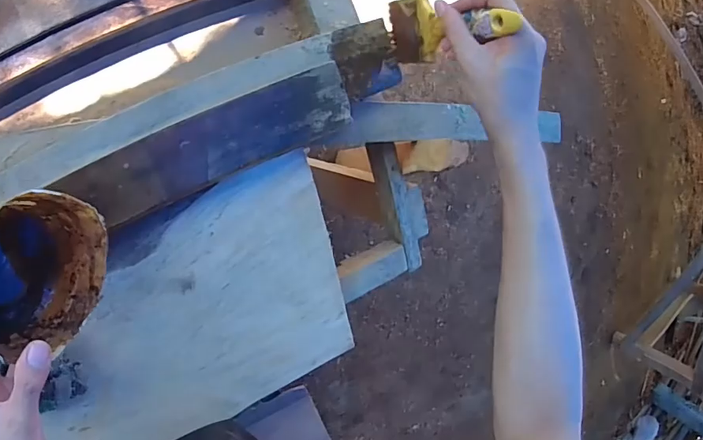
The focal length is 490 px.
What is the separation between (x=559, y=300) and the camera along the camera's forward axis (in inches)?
15.35

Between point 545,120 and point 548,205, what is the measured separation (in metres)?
0.359

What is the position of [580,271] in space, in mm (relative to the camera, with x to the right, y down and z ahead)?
(1161, 214, 2225)

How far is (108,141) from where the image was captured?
401mm

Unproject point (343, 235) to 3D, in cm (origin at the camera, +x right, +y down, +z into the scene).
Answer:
(-2.4, 4.4, 139.0)

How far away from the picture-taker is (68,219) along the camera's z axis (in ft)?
1.080

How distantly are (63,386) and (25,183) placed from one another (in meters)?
0.200

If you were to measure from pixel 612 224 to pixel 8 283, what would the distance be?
2.537 m

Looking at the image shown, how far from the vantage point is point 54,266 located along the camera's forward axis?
382 mm

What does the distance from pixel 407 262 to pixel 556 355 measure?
1.058 ft

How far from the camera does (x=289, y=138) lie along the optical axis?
48.0 centimetres

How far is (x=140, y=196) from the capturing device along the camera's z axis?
1.365 feet

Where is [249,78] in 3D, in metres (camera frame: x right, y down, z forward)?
(-0.094, -0.139, 0.450)

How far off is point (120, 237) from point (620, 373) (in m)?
3.161

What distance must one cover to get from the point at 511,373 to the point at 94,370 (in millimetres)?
435

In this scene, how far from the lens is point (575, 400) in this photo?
37.0 cm

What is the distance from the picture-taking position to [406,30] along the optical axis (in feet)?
1.596

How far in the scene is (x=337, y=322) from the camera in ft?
2.008
